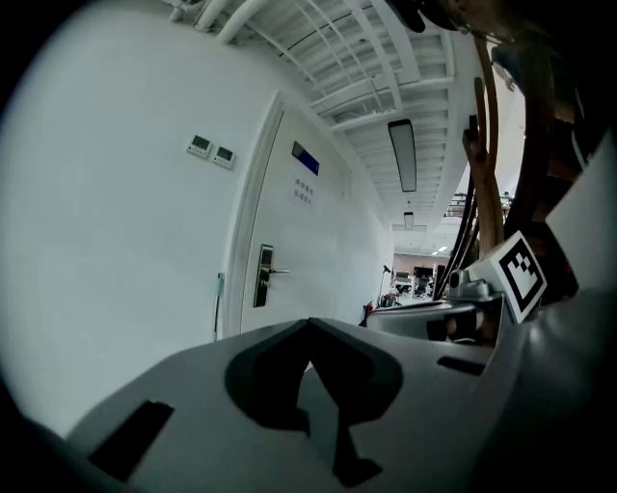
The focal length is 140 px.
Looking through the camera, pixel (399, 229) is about 401.1 cm away.
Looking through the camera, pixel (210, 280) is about 52.3 cm away.
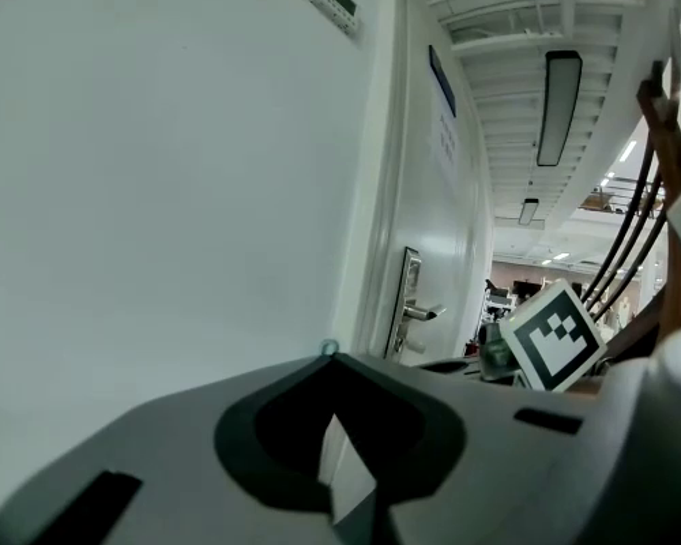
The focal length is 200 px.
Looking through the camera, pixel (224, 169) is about 13.7 cm away.
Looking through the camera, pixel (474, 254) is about 125.3 cm away.
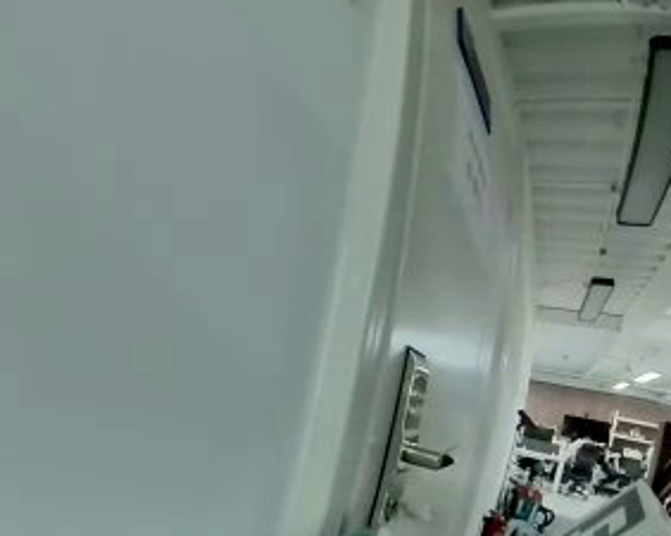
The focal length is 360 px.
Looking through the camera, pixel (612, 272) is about 297.8 cm away.
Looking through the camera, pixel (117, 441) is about 12.8 cm away.
